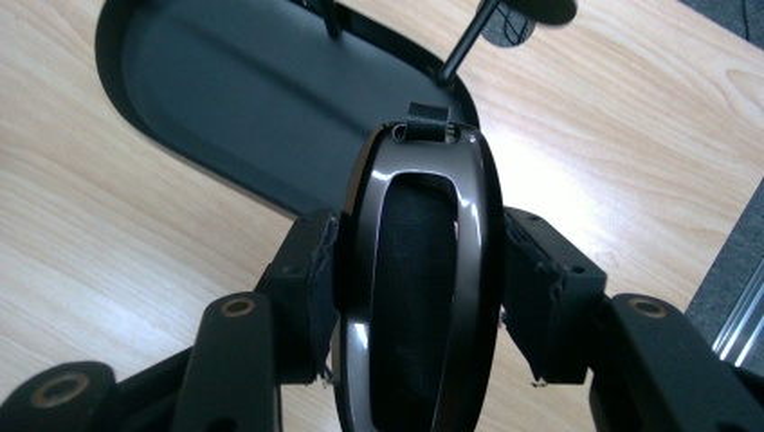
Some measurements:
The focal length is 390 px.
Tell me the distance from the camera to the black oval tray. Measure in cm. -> Depth: 31.4cm.
